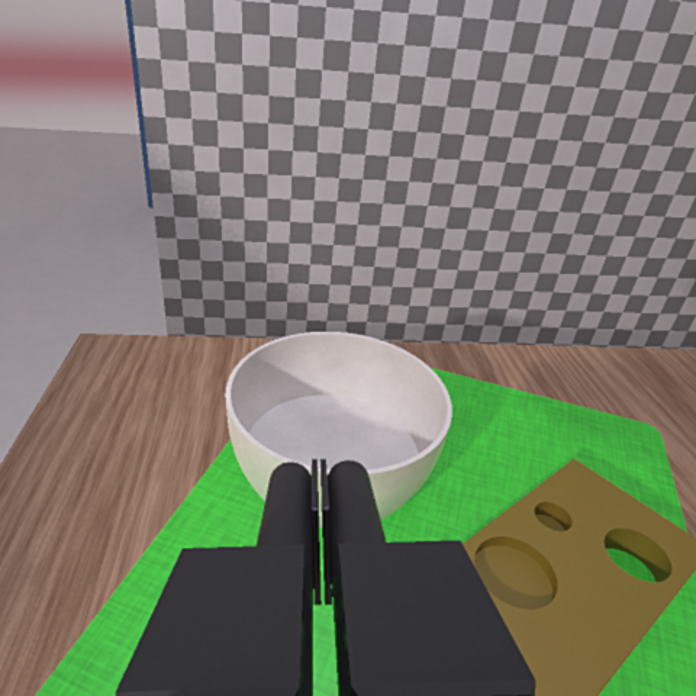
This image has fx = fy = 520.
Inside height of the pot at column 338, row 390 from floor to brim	5.0 centimetres
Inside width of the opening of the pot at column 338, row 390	13.1 centimetres
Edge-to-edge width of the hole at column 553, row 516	2.0 centimetres
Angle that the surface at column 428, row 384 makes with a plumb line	3°
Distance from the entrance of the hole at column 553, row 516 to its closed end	1.1 centimetres
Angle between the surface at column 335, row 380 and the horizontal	75°
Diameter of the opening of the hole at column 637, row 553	3.3 centimetres
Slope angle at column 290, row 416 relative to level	0°
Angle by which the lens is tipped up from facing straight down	57°
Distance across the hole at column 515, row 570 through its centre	4.1 centimetres
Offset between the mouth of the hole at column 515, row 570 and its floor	0.8 centimetres
